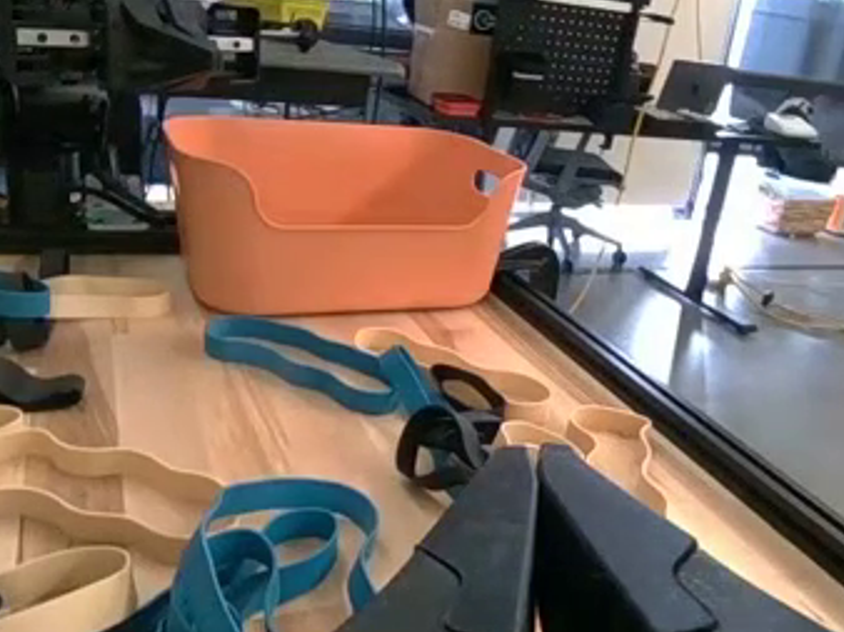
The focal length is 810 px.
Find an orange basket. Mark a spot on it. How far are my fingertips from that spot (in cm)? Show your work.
Where the fingertips would meet: at (540, 478), depth ≈ 10.9 cm
Orange basket: at (358, 181), depth ≈ 76.8 cm
Ahead = object depth - fingertip depth = 76.8 - 10.9 = 65.9 cm
Right of the fingertips ≈ -10.9 cm
Down from the fingertips ≈ -16.9 cm
Total distance = sqrt(ahead^2 + right^2 + down^2) = sqrt(65.9^2 + (-10.9)^2 + (-16.9)^2) = 68.9 cm
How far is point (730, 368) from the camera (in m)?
3.005
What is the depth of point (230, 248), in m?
0.577
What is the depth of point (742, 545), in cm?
41.4
